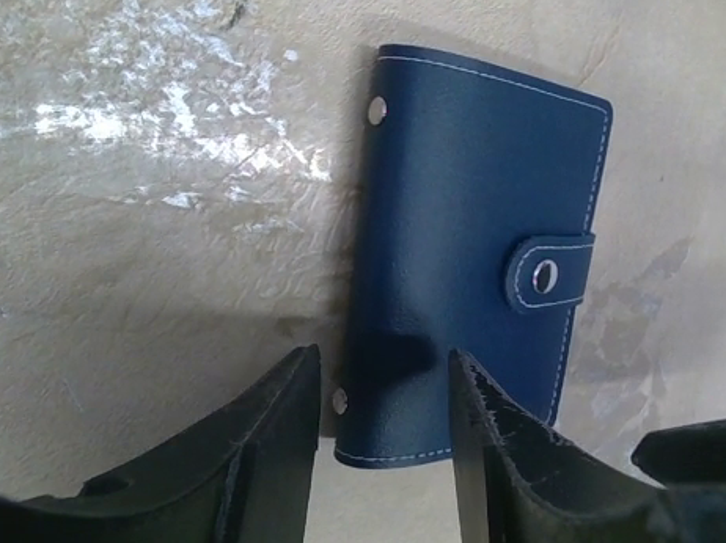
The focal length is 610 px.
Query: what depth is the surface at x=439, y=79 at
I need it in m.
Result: 0.138 m or so.
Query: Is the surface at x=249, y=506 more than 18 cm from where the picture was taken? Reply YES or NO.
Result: NO.
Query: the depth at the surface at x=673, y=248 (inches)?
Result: That's 9.3 in.
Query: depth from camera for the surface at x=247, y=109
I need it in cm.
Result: Close to 13.6 cm.
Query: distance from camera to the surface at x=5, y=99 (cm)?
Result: 11.3 cm from the camera.
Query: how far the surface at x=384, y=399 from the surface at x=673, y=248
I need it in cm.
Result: Around 15.3 cm, point to point.
